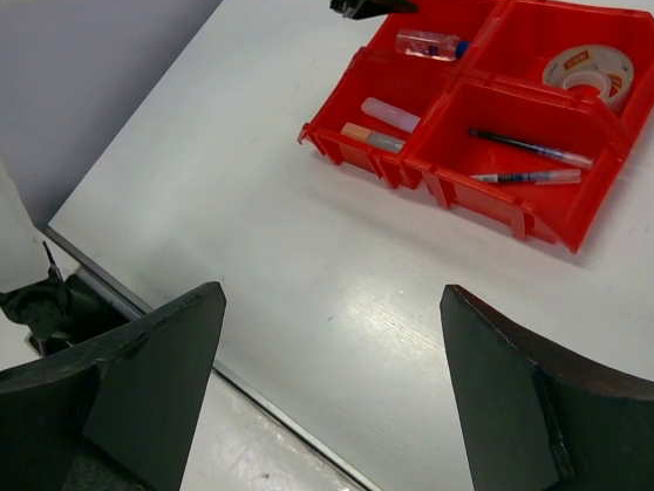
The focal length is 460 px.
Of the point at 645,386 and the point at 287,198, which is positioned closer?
the point at 645,386

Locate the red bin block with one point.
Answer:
(526, 216)

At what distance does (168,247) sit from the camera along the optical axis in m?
0.654

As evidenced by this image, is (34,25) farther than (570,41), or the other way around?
(34,25)

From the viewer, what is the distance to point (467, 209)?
1.627 feet

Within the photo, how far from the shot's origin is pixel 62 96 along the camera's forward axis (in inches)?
30.43

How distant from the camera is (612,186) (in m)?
0.445

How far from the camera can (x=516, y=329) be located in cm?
10.1

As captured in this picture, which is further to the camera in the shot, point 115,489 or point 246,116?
point 246,116

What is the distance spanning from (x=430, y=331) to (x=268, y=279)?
0.681 ft

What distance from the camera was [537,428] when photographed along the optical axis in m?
0.073

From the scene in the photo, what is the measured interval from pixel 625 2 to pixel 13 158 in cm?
90.6

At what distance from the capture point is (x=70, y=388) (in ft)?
0.237

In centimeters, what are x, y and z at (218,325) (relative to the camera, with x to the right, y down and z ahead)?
(-3.4, 2.5, 14.9)

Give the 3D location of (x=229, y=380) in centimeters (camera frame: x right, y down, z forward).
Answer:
(-11.0, 15.2, 52.8)

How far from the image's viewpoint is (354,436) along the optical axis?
0.450m

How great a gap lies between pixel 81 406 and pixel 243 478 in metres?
0.454

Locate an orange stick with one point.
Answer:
(372, 136)

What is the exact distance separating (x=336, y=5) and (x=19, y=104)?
553 mm
